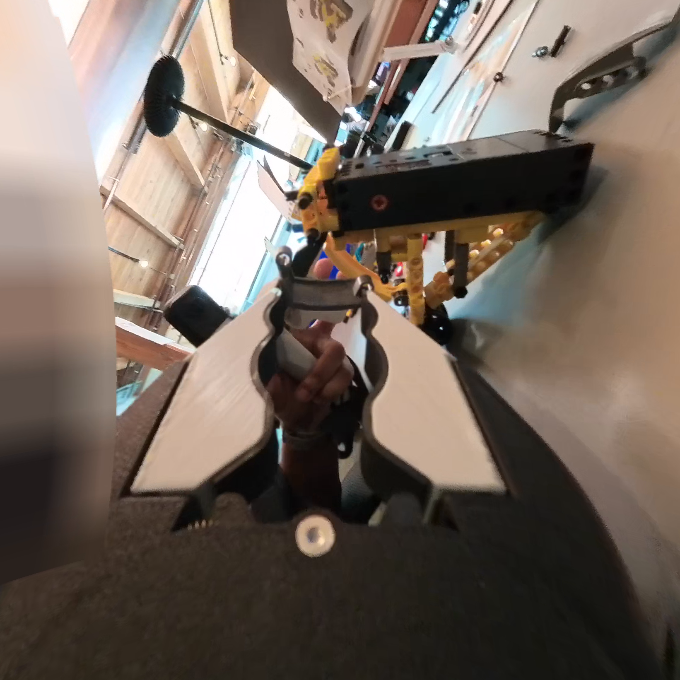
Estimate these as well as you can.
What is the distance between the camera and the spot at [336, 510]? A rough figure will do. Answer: Roughly 15 in.
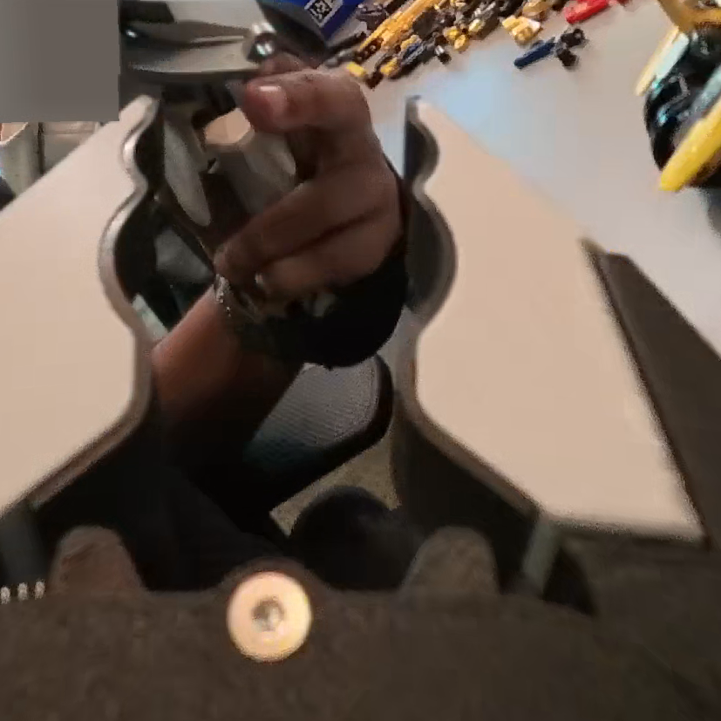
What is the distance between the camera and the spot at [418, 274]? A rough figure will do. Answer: Roughly 4 in.
